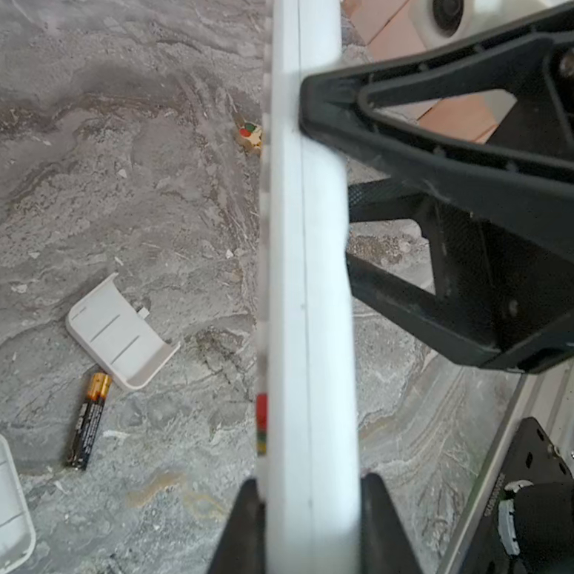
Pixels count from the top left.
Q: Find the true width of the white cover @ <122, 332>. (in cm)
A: 3.8 cm
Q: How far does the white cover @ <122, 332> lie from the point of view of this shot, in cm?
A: 27.9 cm
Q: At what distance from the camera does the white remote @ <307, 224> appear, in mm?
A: 102 mm
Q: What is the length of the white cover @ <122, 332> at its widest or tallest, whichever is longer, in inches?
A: 2.2 in
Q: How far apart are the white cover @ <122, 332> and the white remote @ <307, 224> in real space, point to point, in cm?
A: 21.3 cm
